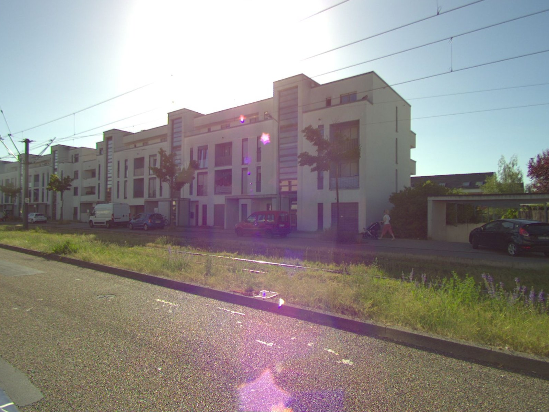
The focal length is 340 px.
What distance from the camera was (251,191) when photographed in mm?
32438

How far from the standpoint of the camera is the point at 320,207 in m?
28.2

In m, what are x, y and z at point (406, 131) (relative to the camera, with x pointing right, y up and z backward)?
(13.01, 7.17, -34.90)

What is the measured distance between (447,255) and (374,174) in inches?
587

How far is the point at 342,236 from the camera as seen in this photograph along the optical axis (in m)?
19.0

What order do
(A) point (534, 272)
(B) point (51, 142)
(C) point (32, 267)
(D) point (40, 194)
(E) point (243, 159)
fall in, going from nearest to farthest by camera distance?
(C) point (32, 267) → (A) point (534, 272) → (B) point (51, 142) → (E) point (243, 159) → (D) point (40, 194)

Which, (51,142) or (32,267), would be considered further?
(51,142)

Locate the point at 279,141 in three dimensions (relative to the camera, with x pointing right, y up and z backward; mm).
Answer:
(343, 4794, -26514)

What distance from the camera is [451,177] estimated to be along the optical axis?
70.2m

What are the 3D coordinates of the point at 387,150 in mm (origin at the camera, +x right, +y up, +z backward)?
(9699, 4600, -30180)

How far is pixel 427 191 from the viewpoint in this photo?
25.5m

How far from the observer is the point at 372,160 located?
2712 centimetres

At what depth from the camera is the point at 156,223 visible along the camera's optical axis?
29798mm

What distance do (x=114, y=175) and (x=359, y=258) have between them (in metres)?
44.0

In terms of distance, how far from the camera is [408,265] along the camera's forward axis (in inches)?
416

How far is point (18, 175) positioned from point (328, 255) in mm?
78846

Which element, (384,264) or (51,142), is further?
(51,142)

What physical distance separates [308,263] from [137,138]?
4267 cm

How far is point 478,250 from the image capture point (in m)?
16.2

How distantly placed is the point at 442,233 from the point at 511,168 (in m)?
39.1

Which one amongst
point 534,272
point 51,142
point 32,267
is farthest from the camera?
point 51,142

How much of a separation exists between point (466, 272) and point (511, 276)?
3.05 ft

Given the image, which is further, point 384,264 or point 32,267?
point 384,264
